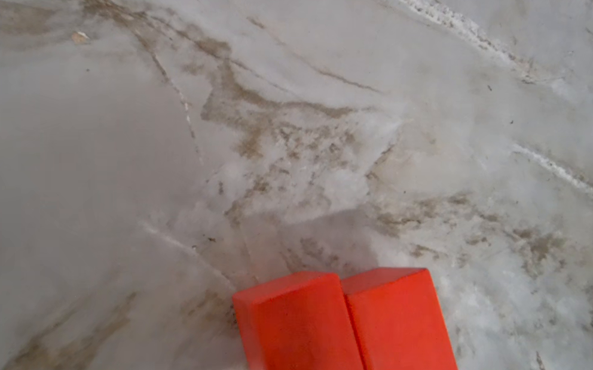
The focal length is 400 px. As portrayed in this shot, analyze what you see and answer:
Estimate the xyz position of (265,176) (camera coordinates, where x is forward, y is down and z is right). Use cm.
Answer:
(15.5, -0.2, -1.3)

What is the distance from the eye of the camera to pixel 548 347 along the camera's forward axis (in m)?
0.184

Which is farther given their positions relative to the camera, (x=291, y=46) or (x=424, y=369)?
(x=291, y=46)

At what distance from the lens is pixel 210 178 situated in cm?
14.7

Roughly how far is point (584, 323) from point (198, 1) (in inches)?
7.98

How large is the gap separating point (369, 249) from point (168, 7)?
11.8 cm

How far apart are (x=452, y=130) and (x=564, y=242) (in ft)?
0.218

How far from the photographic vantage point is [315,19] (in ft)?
0.568

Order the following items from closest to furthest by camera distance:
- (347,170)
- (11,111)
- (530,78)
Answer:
(11,111), (347,170), (530,78)

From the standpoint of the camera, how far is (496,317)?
178 millimetres

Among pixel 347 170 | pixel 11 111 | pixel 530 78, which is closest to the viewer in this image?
pixel 11 111

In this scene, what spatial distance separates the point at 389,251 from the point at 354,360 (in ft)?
0.167

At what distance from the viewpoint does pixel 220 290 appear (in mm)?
142

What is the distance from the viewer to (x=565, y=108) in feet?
0.684

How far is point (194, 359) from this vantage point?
5.31 inches

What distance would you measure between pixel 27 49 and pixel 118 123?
4.0 cm

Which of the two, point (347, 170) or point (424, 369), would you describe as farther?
point (347, 170)

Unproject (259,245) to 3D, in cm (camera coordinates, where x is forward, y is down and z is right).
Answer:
(14.9, 2.2, -1.5)

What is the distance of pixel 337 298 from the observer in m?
0.128

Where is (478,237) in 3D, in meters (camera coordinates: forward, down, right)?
(0.182, 0.021, 0.073)

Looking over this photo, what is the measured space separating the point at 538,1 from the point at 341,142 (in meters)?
0.122

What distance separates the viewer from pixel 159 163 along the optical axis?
142 millimetres

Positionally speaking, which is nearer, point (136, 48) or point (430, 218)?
point (136, 48)
